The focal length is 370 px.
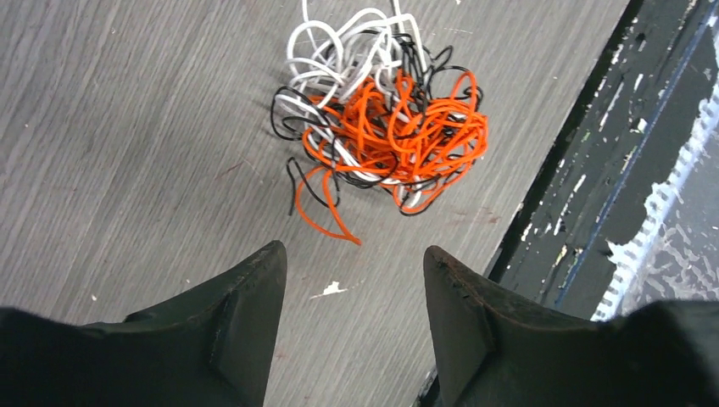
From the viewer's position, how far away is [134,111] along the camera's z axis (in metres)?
0.179

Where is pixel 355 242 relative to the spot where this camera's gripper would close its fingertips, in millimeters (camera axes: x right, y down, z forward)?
(0, 5, 78)

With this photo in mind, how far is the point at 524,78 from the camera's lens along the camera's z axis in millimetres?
242

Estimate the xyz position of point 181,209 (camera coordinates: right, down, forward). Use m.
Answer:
(-0.094, 0.002, 0.194)

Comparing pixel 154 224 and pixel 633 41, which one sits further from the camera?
pixel 633 41

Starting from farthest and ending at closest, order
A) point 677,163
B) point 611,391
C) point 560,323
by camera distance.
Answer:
point 677,163 → point 560,323 → point 611,391

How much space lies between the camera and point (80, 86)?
0.557 ft

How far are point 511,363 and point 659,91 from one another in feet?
1.050

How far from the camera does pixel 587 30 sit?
0.818ft

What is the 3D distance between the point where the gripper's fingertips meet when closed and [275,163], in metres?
0.082

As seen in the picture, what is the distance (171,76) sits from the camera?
0.180m

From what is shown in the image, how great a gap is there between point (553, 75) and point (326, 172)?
0.565 ft

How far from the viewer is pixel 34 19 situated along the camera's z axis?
6.31 inches

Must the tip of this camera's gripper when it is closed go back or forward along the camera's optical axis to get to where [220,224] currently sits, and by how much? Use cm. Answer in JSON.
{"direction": "forward", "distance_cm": 5.2}

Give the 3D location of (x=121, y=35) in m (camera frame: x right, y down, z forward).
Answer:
(-0.112, -0.080, 0.171)

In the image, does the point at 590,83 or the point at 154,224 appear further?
the point at 590,83

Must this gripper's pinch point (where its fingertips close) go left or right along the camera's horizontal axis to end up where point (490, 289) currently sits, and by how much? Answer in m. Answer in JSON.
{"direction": "right", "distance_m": 0.036}

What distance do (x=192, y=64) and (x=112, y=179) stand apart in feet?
0.229

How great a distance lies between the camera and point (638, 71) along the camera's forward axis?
270 millimetres

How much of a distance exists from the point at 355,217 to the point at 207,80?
11.1 centimetres

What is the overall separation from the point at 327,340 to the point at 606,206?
236 millimetres

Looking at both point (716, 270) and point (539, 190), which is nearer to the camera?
point (539, 190)

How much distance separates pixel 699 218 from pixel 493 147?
227 mm

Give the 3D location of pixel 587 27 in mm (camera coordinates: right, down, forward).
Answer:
(156, -122, 249)

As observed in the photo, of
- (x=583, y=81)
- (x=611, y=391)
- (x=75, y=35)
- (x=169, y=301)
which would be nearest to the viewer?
(x=611, y=391)

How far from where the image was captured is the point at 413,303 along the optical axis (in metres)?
0.250

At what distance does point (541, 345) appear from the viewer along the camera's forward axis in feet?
0.169
